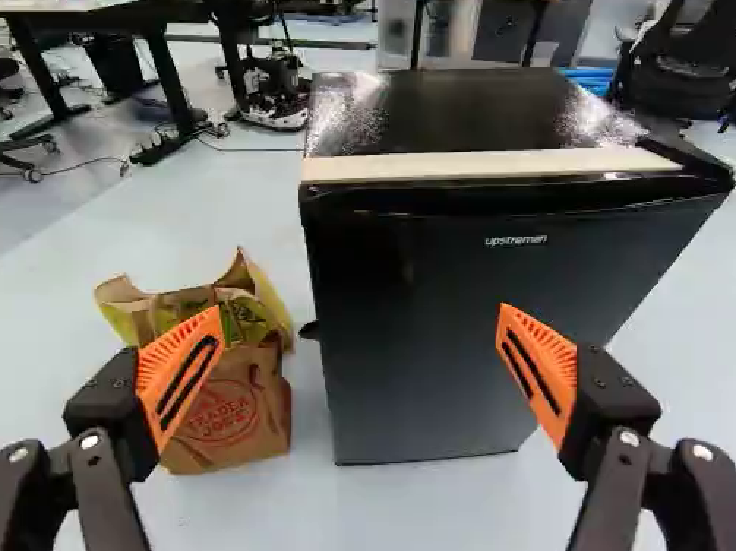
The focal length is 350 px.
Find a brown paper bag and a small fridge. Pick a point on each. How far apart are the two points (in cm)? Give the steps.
Brown paper bag: pixel (236, 423), depth ≈ 77.9 cm
Small fridge: pixel (464, 192), depth ≈ 36.0 cm
Offset in the image plane ≈ 59.8 cm
Depth offset = 77.9 - 36.0 = 41.9 cm
Straight-line distance = √(offset in the image plane² + depth offset²) = √(59.8² + 41.9²) = 73.0 cm
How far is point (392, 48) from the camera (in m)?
3.142
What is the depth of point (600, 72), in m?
2.614
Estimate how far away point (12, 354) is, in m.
1.062
